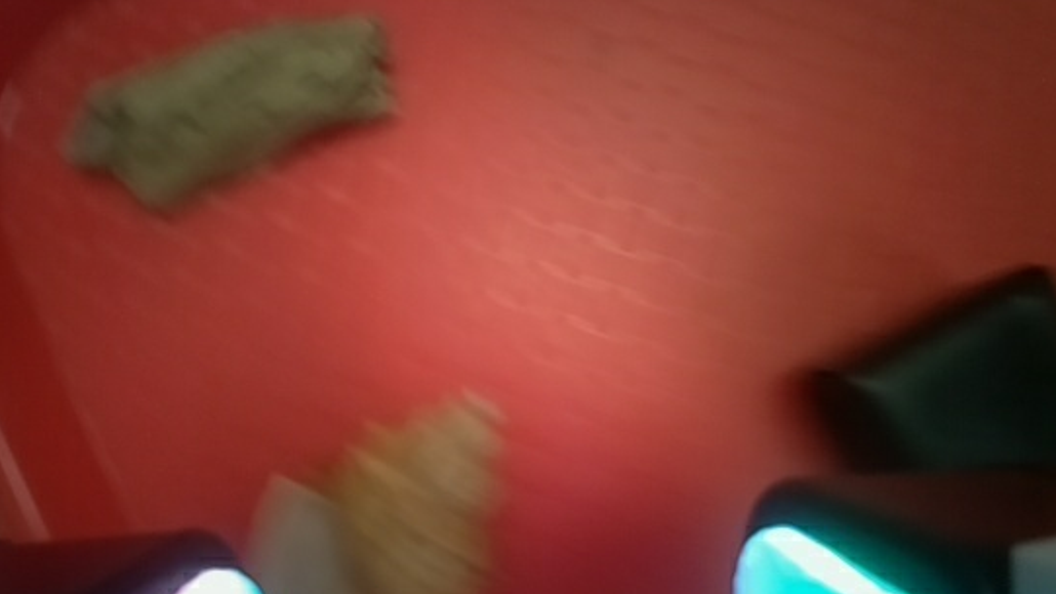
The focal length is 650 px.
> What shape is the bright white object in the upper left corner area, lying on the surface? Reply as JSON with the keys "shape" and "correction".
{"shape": "elongated, like a roll or thick stick", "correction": "The object in the upper left is a dull olive-brown, not bright white."}
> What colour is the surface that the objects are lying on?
The surface is red.
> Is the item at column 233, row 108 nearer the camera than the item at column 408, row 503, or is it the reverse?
item at column 408, row 503
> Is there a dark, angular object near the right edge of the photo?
Yes, a dark, angular object is near the right edge.
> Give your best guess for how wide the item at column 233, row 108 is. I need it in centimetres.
2.4
